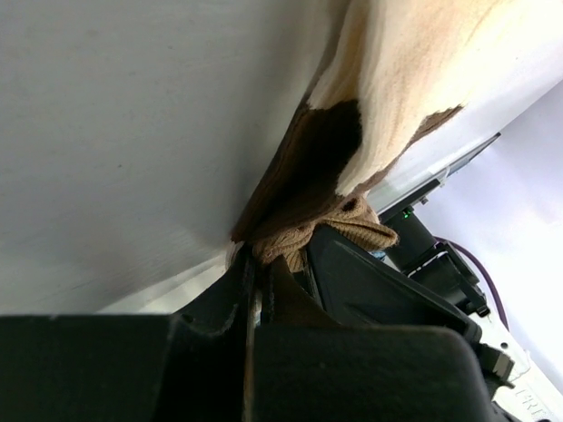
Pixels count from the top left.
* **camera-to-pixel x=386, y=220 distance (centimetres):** 45
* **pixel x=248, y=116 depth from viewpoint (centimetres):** 7
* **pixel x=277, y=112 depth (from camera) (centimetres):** 7
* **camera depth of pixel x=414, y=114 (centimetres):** 9
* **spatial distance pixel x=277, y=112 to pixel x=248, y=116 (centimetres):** 1
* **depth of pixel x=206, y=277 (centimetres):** 16
